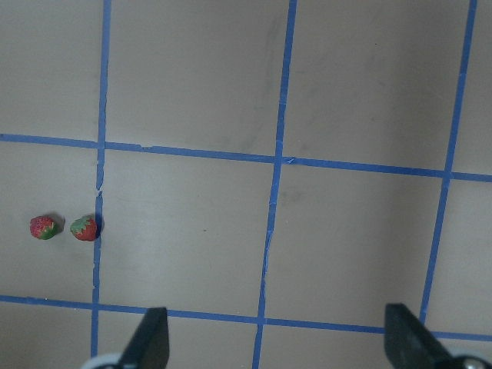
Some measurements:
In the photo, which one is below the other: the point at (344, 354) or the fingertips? The point at (344, 354)
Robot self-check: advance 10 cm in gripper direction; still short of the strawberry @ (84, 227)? Yes
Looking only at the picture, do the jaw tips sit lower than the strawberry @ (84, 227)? Yes
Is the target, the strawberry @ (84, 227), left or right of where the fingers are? Left
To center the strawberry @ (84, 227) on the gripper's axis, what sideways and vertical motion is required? Left by 23.4 cm and down by 3.1 cm
